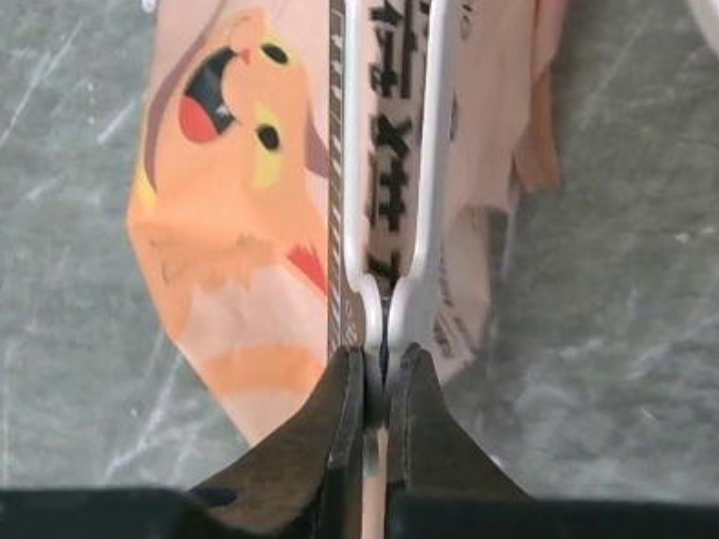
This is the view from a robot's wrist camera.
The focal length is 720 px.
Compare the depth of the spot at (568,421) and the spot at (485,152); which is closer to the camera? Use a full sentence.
Between the spot at (568,421) and the spot at (485,152), the one that comes first in depth is the spot at (485,152).
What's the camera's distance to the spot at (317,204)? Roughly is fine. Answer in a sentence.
The distance from the camera to the spot at (317,204) comes out to 21 centimeters.
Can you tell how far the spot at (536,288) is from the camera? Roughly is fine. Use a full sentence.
From the look of it, the spot at (536,288) is 30 centimeters from the camera.
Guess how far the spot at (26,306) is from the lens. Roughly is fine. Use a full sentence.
From the lens, the spot at (26,306) is about 35 centimeters away.
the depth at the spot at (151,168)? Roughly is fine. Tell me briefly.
The spot at (151,168) sits 24 centimeters from the camera.
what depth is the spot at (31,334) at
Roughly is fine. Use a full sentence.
Seen from the camera, the spot at (31,334) lies at a depth of 35 centimeters.
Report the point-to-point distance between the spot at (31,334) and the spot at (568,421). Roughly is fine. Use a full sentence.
Between the spot at (31,334) and the spot at (568,421), the distance is 25 centimeters.
